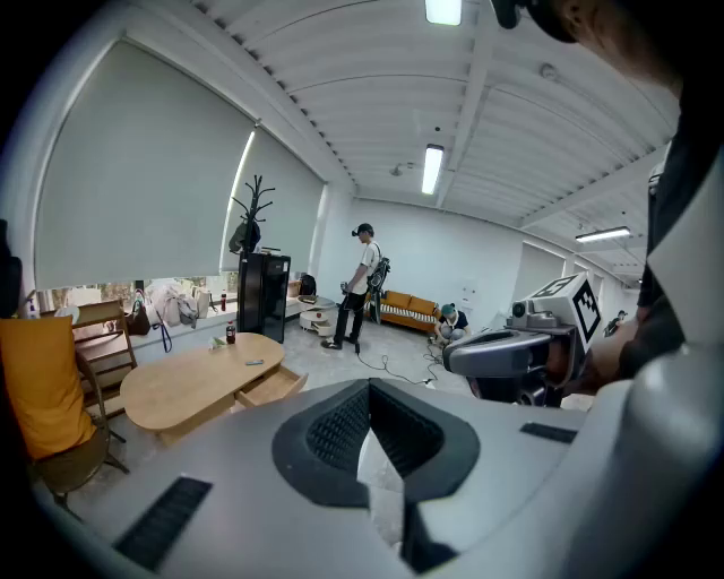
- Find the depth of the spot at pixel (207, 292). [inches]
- 51.4 in.
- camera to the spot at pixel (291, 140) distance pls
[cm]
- 173.2 cm.
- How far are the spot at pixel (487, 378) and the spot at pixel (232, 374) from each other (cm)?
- 106.1 cm.
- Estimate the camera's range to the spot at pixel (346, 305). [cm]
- 212.0 cm.
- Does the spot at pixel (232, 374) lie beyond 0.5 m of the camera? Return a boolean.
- True
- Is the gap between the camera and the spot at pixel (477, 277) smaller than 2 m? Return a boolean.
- False
